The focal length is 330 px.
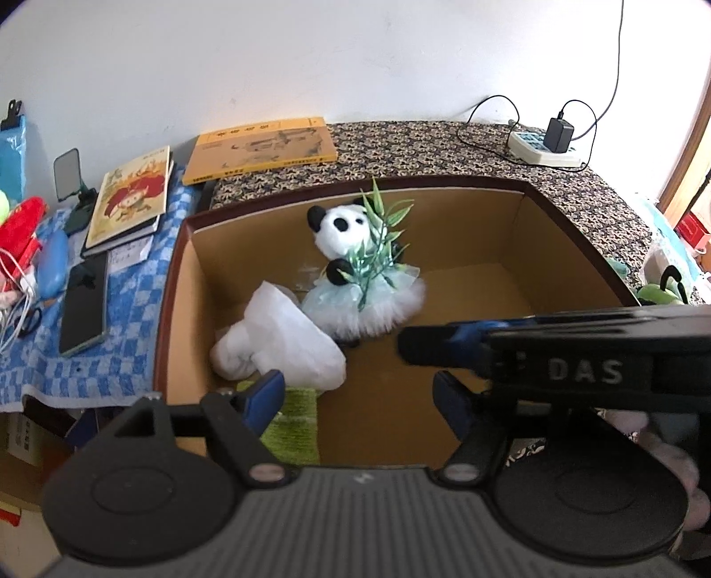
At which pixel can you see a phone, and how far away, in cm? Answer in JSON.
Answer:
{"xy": [85, 307], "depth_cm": 30.0}

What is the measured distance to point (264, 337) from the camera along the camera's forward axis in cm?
21.6

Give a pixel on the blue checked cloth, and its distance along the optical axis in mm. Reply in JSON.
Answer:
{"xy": [133, 320], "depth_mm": 303}

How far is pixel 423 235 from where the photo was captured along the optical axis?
311 mm

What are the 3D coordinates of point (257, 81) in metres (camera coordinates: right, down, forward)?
(-0.204, -0.403, 0.503)

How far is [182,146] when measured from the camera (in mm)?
551

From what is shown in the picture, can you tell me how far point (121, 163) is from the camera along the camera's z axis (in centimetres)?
51.6

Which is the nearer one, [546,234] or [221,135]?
[546,234]

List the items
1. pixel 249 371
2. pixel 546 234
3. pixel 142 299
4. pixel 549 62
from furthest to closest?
pixel 549 62, pixel 142 299, pixel 546 234, pixel 249 371

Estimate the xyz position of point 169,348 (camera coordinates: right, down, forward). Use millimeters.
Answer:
(-115, 31, 167)

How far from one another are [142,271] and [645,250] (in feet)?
2.54

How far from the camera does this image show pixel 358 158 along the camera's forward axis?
0.51 m

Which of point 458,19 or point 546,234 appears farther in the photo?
point 458,19

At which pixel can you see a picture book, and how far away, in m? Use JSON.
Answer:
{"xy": [129, 200], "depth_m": 0.398}

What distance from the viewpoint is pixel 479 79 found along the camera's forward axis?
591mm

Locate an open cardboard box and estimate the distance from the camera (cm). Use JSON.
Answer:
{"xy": [178, 285], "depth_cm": 19.8}

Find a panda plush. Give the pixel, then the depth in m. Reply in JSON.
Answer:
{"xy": [356, 271], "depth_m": 0.240}

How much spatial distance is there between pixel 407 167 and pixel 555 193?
26.8 cm

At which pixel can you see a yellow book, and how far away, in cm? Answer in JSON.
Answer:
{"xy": [262, 149], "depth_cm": 50.1}

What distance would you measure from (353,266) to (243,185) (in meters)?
0.31

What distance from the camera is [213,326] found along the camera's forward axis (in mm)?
262

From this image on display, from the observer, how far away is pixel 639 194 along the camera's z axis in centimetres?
81.7

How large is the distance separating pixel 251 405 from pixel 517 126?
0.83 metres
